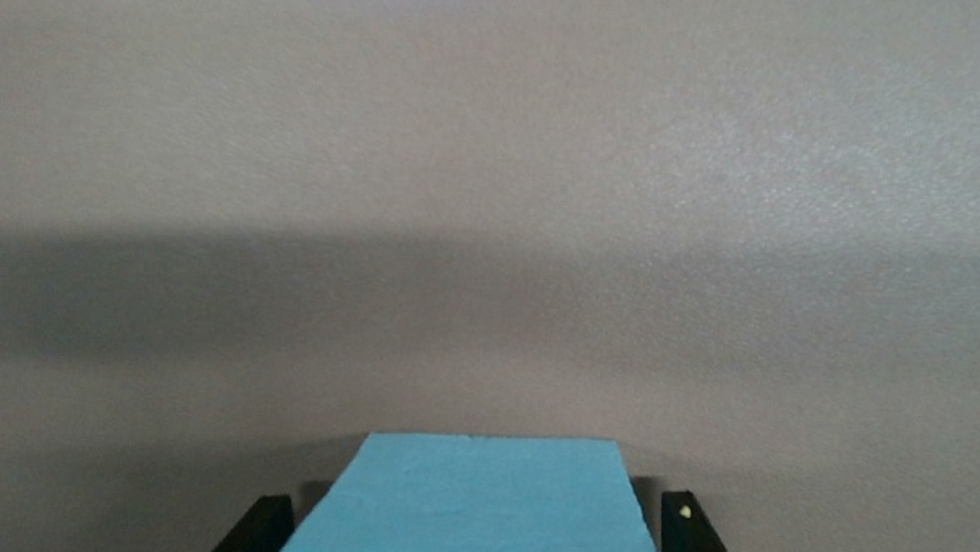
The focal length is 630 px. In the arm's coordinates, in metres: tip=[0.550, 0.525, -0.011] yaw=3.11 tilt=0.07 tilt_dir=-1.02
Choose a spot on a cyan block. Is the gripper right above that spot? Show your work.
Cyan block: pixel (477, 533)
Where the gripper would land: (480, 502)
Gap right in the picture ≈ 0.005 m
Gap up in the picture ≈ 0.017 m (as if seen from straight overhead; perspective puts the point's pixel below the landing spot)
Picture right, in the arm's axes = (cos(yaw), sin(yaw)) = (cos(3.11), sin(3.11)) = (-1.000, 0.032)
Picture up, in the arm's axes = (-sin(yaw), cos(yaw)) = (-0.032, -1.000)
Move = gap right * picture right + gap up * picture up = 0.005 * (-1.000, 0.032) + 0.017 * (-0.032, -1.000) = (-0.006, -0.017) m
New position = tip + move = (0.550, 0.525) + (-0.006, -0.017) = (0.544, 0.508) m
Length of the move = sqrt((-0.006)^2 + (-0.017)^2) = 0.018 m
Lined up (within 0.02 m)? 0.018 < 0.02, so yes
